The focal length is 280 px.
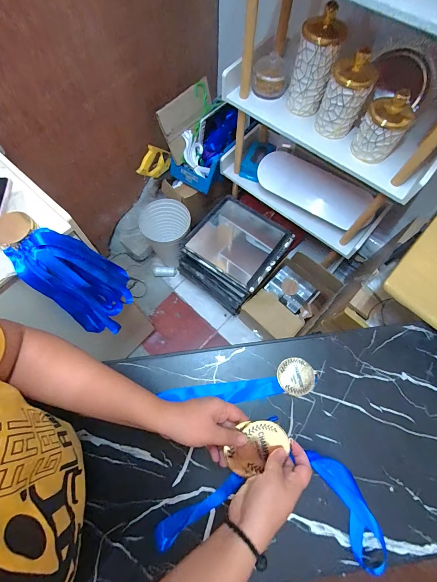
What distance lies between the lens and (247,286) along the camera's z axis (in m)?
1.10

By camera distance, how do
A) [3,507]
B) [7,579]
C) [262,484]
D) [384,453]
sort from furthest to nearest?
[384,453] → [262,484] → [3,507] → [7,579]

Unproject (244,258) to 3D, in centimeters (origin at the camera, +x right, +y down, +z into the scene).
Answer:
(15.8, -19.8, 169.2)

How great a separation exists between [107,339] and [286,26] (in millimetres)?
1244

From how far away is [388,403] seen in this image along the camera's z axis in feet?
1.89

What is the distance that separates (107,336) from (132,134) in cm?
80.8

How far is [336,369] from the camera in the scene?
59.4cm

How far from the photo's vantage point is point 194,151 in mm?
1200

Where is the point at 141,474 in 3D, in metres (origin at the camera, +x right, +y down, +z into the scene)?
(-0.145, 0.346, 0.533)

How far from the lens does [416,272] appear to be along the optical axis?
0.66 m

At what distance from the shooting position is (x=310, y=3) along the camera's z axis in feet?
2.74

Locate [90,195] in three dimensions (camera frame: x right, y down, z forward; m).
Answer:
(-0.541, -0.405, 1.170)

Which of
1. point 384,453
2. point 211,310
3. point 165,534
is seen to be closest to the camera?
point 165,534

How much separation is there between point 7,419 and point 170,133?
1.13 metres

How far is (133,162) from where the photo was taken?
1202mm

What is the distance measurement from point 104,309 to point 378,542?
77.1 centimetres

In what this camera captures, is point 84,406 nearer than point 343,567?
Yes

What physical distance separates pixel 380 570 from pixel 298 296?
3.022 feet

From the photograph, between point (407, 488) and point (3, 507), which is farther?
point (407, 488)

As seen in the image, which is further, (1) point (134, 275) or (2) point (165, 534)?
(1) point (134, 275)

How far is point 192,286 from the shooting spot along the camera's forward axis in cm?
146.0

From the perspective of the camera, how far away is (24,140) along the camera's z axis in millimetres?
858

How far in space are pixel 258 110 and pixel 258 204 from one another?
404mm
